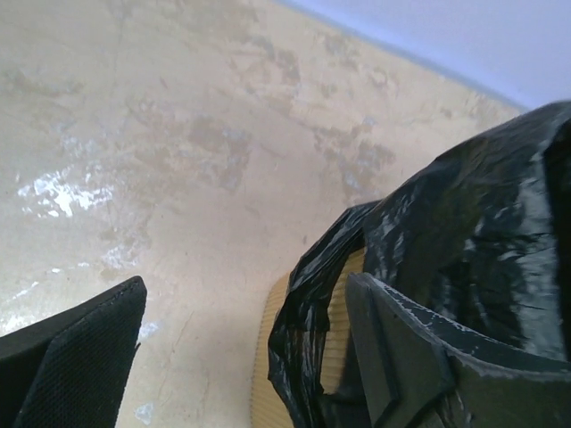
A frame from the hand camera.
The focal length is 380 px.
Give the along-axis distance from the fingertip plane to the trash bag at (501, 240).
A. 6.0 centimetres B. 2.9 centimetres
B. 2.9 centimetres
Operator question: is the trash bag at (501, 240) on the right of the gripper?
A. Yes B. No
A. Yes
